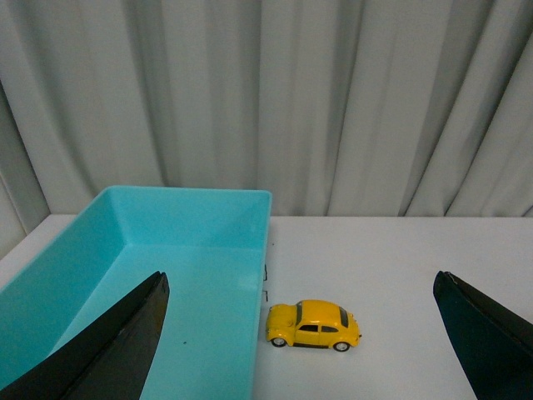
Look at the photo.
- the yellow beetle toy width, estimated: 5.0 centimeters
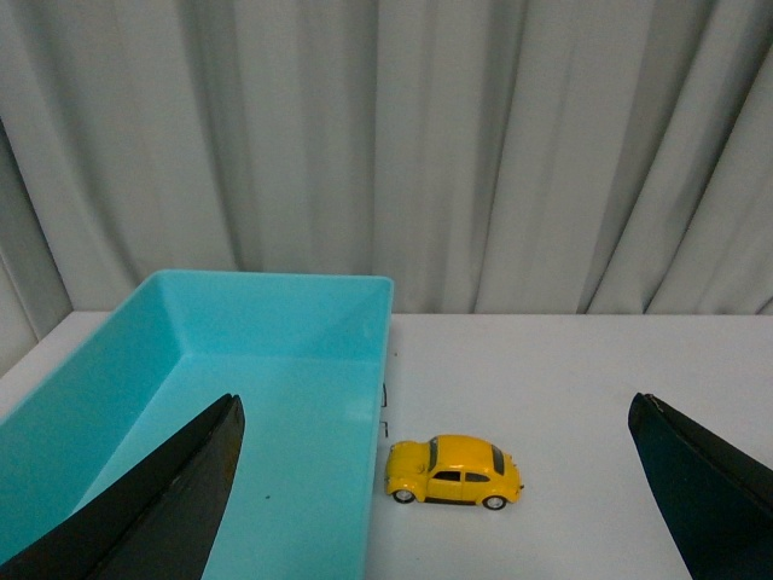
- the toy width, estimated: 5.1 centimeters
